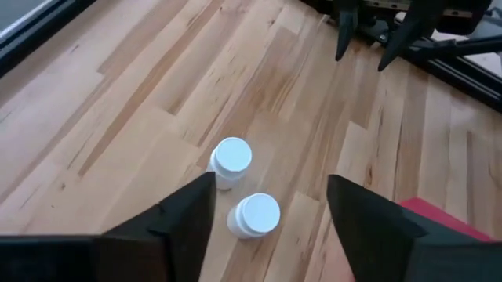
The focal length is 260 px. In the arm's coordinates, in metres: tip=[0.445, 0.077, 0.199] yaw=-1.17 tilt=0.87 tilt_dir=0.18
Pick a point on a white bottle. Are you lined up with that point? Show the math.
White bottle: at (253, 218)
Where the gripper would land, going straight down: (217, 242)
Error right in the image ≈ 0.023 m
Error up in the image ≈ 0.014 m
Image right, in the arm's axes = (cos(yaw), sin(yaw)) = (cos(-1.17), sin(-1.17)) = (0.390, -0.921)
Image up, in the arm's axes = (-sin(yaw), cos(yaw)) = (0.921, 0.390)
Move = error right × image right + error up × image up = 0.023 × (0.390, -0.921) + 0.014 × (0.921, 0.390) = (0.022, -0.016) m
New position = tip + move = (0.445, 0.077) + (0.022, -0.016) = (0.467, 0.061) m
Distance to move = √(0.022² + (-0.016)²) = 0.027 m
Lined up (within 0.02 m)? 0.027 ≥ 0.02, so no
